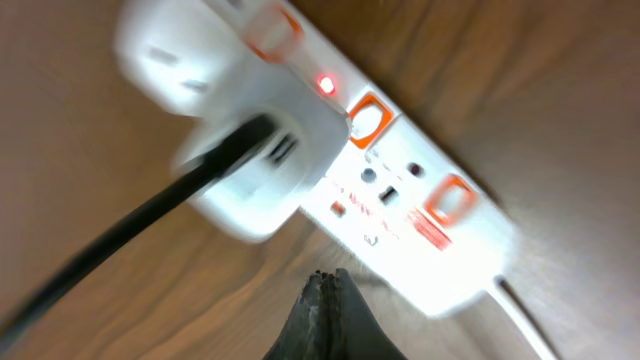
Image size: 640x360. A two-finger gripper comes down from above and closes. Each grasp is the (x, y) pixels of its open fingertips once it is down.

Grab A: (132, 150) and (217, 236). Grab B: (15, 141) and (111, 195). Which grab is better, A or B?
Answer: A

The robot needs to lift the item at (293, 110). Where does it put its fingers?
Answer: [[136, 173], [197, 228]]

